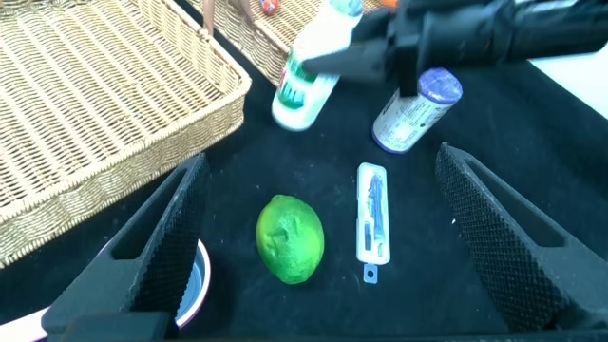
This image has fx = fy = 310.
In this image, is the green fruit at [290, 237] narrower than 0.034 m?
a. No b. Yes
a
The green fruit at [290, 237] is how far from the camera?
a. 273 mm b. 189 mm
a
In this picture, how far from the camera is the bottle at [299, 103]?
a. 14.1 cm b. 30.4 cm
b
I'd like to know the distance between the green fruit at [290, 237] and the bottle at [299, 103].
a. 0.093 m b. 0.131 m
b
